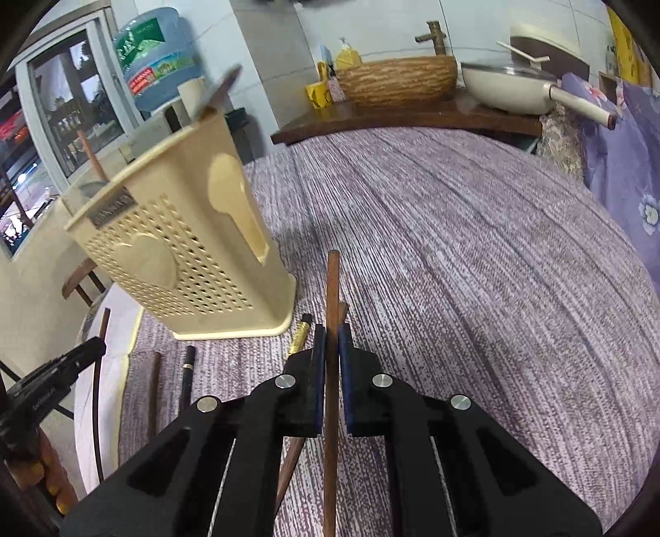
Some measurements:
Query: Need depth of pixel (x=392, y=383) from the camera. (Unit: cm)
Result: About 7.2 centimeters.
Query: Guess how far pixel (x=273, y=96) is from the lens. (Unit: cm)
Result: About 69.6 centimeters.
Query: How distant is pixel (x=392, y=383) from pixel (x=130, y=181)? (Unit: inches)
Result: Around 5.6 inches, point to point.
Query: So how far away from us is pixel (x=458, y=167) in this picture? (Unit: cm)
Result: Approximately 28.8 centimeters.
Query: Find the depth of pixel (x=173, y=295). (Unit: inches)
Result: Its depth is about 6.4 inches.
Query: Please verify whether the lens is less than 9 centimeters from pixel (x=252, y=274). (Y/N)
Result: N
